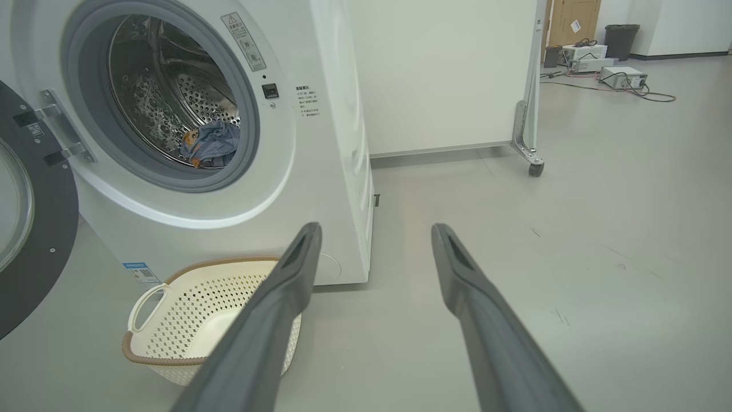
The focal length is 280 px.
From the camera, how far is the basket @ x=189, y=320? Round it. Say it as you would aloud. fifty-nine centimetres
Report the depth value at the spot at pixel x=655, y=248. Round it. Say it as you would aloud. sixty-three centimetres
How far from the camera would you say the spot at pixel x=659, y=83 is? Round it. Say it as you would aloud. one hundred sixty-four centimetres
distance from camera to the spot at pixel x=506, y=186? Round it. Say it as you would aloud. ninety-three centimetres
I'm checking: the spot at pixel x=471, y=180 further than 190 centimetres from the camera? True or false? false
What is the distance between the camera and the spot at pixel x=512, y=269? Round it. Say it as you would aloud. sixty-four centimetres
